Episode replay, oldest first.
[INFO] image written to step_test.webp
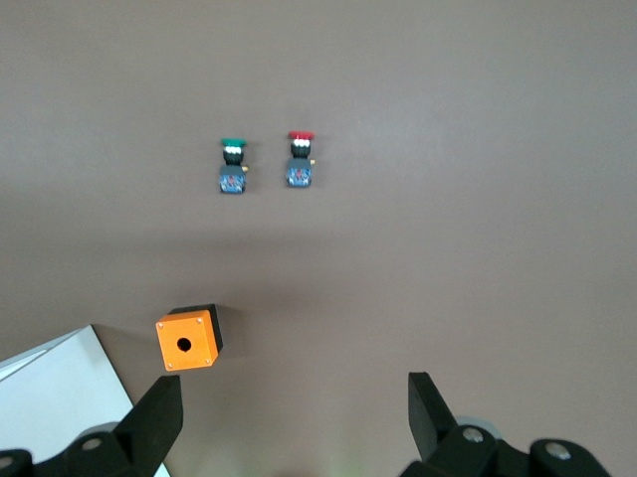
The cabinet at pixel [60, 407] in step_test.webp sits fifty-one centimetres from the camera.
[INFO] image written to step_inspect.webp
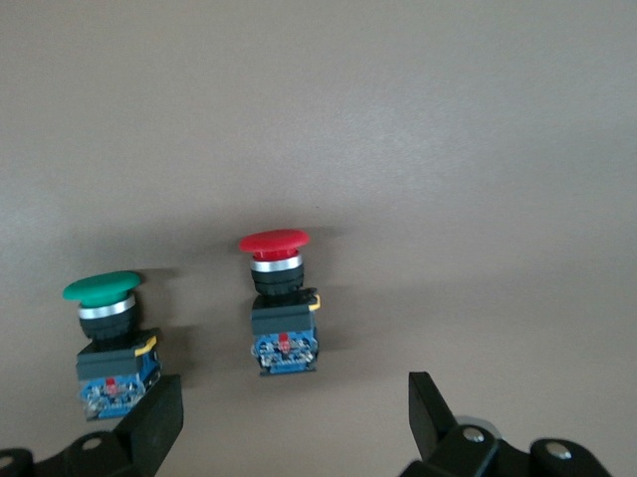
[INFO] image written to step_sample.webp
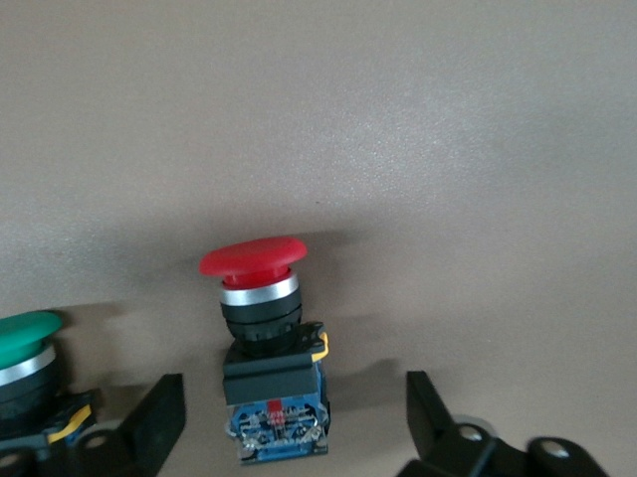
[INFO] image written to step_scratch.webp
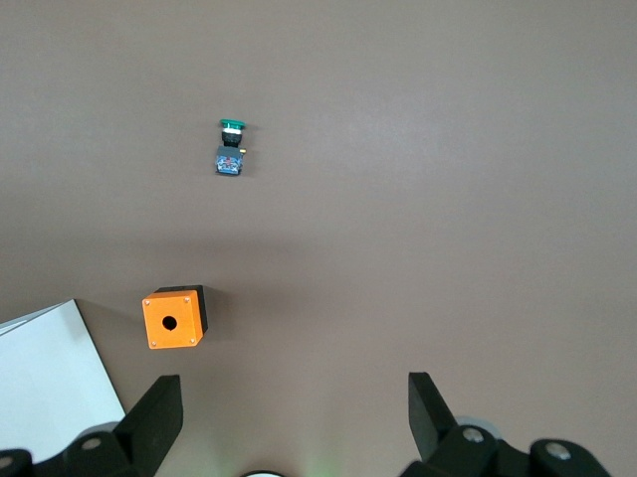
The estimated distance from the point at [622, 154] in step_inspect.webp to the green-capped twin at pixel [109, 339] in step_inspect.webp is thirty-two centimetres.
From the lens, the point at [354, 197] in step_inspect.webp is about twenty-three centimetres away.
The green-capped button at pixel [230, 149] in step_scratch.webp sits fifty-six centimetres from the camera.
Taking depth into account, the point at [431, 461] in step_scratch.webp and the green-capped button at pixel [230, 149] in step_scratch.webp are fifty-three centimetres apart.
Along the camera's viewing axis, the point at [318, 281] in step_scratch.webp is sixty-two centimetres out.
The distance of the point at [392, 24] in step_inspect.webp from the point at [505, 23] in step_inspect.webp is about seven centimetres.
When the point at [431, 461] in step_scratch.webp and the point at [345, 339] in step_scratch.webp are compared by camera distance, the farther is the point at [345, 339] in step_scratch.webp.
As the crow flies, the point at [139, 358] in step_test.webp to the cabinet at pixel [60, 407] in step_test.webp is fourteen centimetres.
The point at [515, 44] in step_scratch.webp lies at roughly fifty-six centimetres from the camera.
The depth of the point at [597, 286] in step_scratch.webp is sixty-two centimetres.
